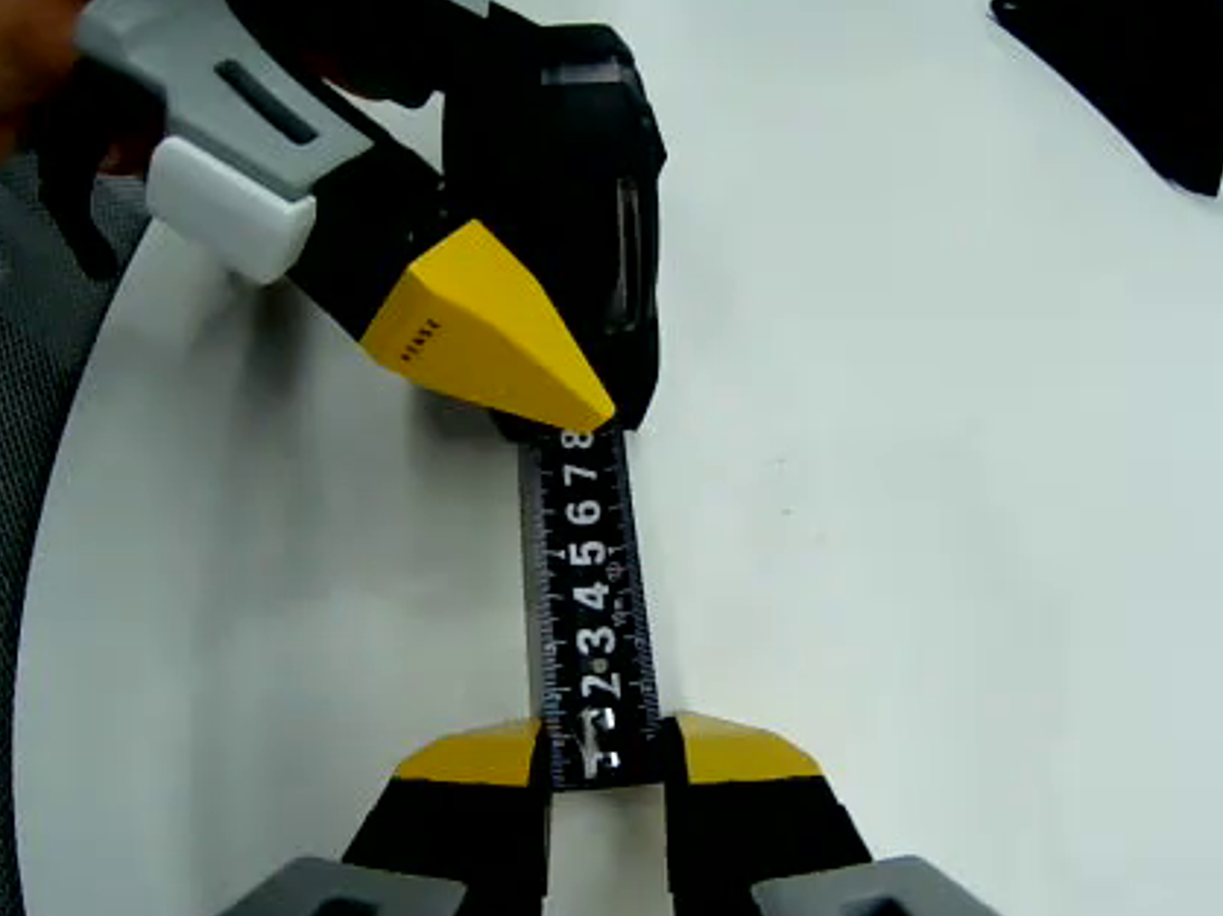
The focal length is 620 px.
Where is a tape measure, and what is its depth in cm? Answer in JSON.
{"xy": [601, 712], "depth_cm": 11.4}
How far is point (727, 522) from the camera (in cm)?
14.8
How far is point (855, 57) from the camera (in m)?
0.27
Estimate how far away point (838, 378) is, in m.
0.17
